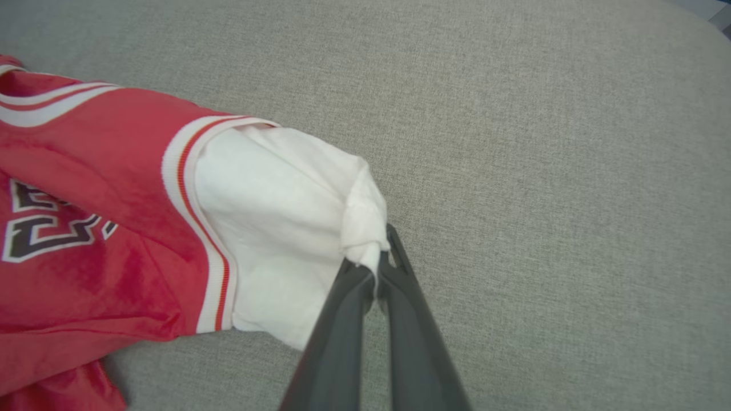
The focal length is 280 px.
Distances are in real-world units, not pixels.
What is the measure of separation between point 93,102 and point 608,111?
31.6cm

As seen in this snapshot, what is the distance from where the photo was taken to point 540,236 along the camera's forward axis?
0.162 m

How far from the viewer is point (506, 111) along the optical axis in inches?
7.31

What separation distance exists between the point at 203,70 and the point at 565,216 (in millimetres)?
261

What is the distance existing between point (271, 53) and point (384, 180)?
0.129 meters

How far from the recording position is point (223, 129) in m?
0.121

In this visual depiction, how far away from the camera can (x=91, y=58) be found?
0.207 m

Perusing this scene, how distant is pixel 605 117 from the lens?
185mm

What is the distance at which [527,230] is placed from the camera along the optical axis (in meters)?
0.163

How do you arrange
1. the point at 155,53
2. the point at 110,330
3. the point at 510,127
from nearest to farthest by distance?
the point at 110,330, the point at 510,127, the point at 155,53

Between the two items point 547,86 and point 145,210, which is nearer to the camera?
point 145,210

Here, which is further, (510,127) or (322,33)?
(322,33)

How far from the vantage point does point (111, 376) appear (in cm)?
15.1

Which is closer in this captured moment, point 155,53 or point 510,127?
point 510,127

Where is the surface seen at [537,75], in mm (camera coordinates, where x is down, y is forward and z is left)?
(-92, 195, -123)

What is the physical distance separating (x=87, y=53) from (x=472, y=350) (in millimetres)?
343

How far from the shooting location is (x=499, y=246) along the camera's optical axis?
0.160 meters

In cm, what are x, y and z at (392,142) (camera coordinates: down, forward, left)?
(-3.9, 17.9, -1.8)

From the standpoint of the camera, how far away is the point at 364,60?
0.200m

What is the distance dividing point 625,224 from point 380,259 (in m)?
0.173

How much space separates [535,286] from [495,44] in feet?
0.563

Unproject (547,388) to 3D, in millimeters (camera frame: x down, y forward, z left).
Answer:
(96, 142, -96)

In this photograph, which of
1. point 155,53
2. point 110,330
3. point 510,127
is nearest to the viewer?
point 110,330
